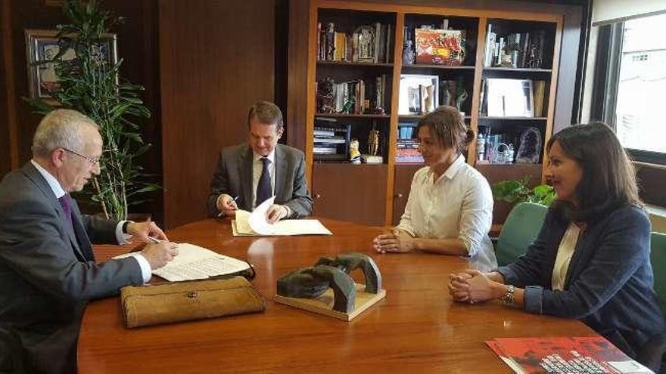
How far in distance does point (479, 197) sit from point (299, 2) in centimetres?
202

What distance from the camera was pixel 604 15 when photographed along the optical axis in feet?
12.3

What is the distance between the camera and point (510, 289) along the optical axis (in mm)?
1401

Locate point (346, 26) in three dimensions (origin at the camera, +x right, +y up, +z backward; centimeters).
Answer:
(10, 118, -385)

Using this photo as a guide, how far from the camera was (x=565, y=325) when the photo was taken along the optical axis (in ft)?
4.26

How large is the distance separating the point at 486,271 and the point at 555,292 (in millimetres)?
491

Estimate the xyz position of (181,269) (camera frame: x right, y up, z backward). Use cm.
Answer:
(-45, -25, -155)

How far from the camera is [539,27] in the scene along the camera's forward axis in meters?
3.99

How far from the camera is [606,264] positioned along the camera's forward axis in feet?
4.52

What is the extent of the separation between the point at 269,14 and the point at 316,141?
0.92 meters

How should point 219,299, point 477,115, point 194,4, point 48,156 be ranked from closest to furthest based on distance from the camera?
point 219,299 < point 48,156 < point 194,4 < point 477,115

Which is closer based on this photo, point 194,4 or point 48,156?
point 48,156

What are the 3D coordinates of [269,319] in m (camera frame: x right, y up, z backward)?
(-0.15, -0.32, -1.25)

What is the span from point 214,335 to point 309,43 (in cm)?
265

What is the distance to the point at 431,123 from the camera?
204 centimetres

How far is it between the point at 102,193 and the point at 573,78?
133 inches

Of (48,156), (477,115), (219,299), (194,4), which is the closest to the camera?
(219,299)

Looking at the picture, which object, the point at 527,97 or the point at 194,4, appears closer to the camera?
the point at 194,4

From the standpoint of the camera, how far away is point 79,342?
111 cm

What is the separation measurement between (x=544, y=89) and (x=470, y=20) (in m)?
0.80

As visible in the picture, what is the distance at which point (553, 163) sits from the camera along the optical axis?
60.7 inches

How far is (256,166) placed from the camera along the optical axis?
2676 millimetres

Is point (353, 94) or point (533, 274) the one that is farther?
point (353, 94)
